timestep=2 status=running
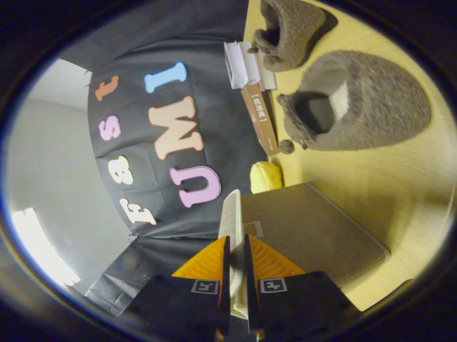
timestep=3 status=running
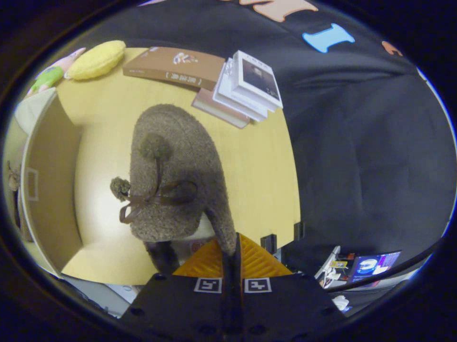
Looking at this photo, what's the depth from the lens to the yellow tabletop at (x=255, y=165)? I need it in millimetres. The yellow tabletop at (x=255, y=165) sits about 453 millimetres away.
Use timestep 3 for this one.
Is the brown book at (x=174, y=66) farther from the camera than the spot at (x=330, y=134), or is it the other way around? The spot at (x=330, y=134) is more distant.
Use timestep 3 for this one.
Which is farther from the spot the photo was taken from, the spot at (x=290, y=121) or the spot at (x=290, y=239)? That's the spot at (x=290, y=121).
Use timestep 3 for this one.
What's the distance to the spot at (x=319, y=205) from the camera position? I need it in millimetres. 984 millimetres.
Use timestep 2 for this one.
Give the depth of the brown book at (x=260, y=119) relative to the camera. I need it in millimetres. About 459 millimetres from the camera.
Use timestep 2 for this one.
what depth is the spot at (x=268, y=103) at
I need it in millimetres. Approximately 458 millimetres.
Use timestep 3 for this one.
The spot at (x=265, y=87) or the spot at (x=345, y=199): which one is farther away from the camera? Looks like the spot at (x=345, y=199).
